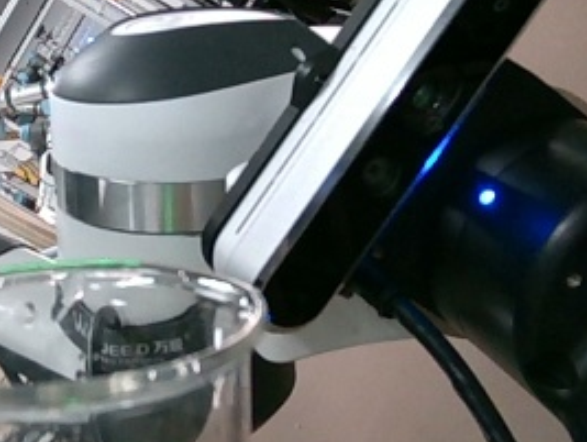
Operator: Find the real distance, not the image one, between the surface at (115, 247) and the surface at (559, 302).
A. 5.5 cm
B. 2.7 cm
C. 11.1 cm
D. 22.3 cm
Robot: C. 11.1 cm
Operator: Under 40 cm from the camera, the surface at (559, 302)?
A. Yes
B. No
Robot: A. Yes
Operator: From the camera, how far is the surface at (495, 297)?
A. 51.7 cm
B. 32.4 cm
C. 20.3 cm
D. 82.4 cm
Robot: C. 20.3 cm
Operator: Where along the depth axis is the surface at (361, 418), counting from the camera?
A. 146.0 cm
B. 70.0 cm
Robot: B. 70.0 cm
